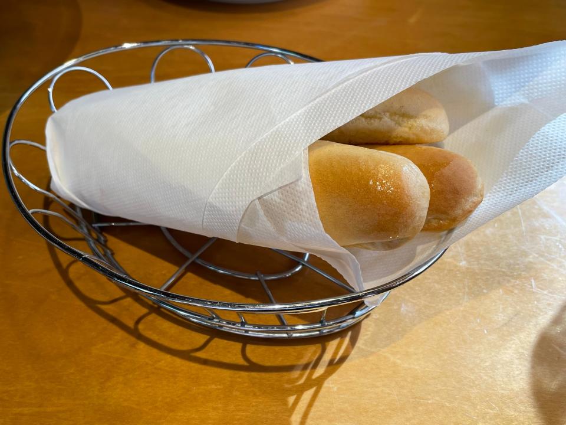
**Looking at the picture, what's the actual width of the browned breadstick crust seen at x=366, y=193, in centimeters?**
Approx. 4.9 centimeters.

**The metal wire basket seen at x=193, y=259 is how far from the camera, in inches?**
Approx. 16.1 inches.

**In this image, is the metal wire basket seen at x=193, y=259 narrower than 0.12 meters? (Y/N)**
N.

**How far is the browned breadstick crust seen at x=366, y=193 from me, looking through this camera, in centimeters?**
Approx. 34.4 centimeters.

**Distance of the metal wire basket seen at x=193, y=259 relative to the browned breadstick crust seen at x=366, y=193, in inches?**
Approx. 4.6 inches.

